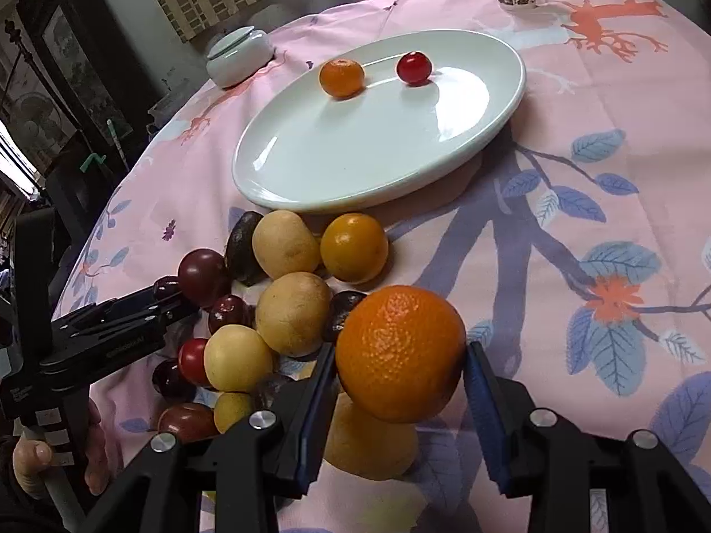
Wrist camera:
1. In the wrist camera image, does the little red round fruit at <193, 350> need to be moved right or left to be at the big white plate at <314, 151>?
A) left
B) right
B
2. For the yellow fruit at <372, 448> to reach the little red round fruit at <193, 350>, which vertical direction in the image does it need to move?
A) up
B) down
A
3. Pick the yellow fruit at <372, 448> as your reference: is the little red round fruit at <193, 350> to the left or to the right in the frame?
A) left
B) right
A
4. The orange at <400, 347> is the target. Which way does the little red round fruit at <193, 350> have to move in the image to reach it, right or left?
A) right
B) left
A
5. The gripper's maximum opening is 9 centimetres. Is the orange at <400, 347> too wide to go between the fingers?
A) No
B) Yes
A
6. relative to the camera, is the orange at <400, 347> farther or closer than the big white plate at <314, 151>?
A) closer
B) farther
A
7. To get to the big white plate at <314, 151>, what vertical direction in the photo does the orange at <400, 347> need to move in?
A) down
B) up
B
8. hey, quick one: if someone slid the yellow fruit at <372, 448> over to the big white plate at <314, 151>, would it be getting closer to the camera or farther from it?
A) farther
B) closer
A
